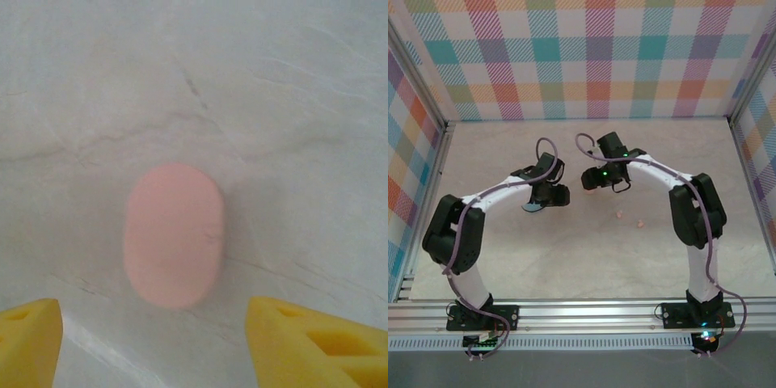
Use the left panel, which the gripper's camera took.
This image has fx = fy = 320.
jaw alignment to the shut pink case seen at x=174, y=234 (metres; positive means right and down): [+0.009, -0.001]
